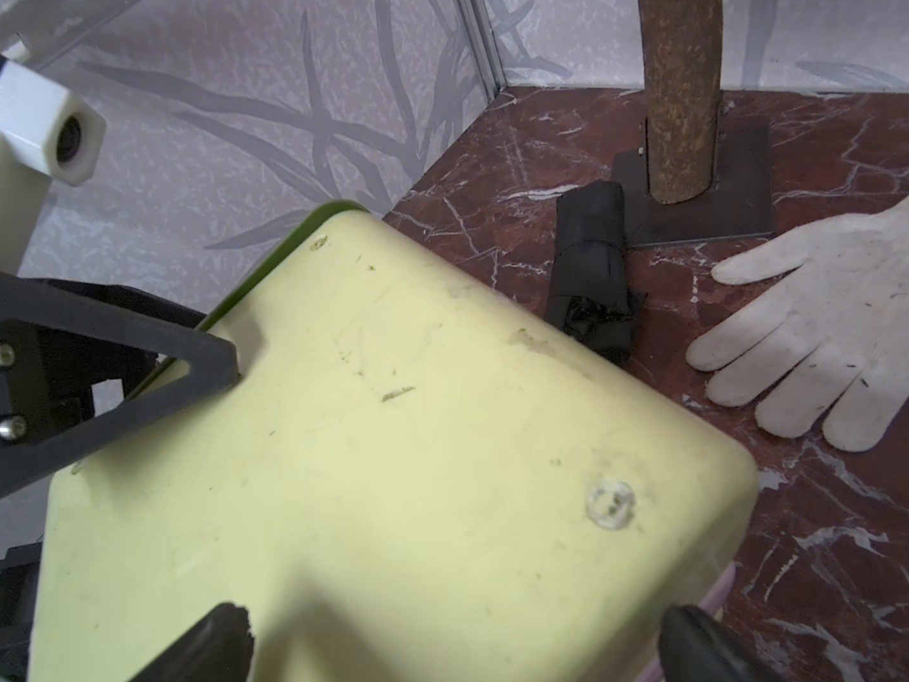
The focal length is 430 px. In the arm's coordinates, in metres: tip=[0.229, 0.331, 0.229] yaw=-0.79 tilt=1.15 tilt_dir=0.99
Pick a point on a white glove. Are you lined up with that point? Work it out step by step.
White glove: pixel (883, 296)
Spot straight below the gripper: (456, 621)
Offset right in the image ≈ 0.227 m
Offset up in the image ≈ 0.205 m
Image right, in the arm's axes = (cos(yaw), sin(yaw)) = (cos(-0.79), sin(-0.79)) = (0.704, -0.710)
Image up, in the arm's axes = (-sin(yaw), cos(yaw)) = (0.710, 0.704)
Move = offset right * image right + offset up * image up = 0.227 * (0.704, -0.710) + 0.205 * (0.710, 0.704) = (0.305, -0.017) m
New position = tip + move = (0.229, 0.331) + (0.305, -0.017) = (0.534, 0.314) m
Distance to move = sqrt(0.305^2 + (-0.017)^2) = 0.305 m
Lined up (within 0.02 m)? 0.305 >= 0.02, so no
